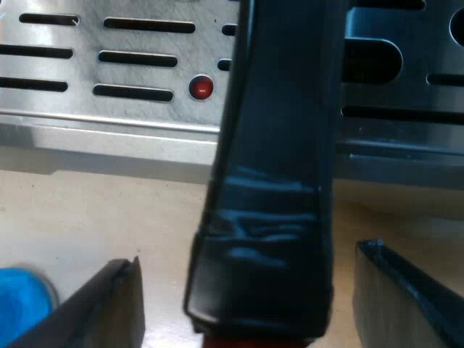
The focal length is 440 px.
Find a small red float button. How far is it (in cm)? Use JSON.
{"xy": [200, 87], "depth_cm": 19.6}
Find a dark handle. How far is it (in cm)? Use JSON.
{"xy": [272, 181], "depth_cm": 7.9}
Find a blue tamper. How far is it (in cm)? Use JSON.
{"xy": [20, 299], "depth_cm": 23.4}
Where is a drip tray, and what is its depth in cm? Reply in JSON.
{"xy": [145, 65], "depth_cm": 20.0}
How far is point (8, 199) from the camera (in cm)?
26.1
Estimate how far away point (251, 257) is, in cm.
7.8
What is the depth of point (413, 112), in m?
0.183
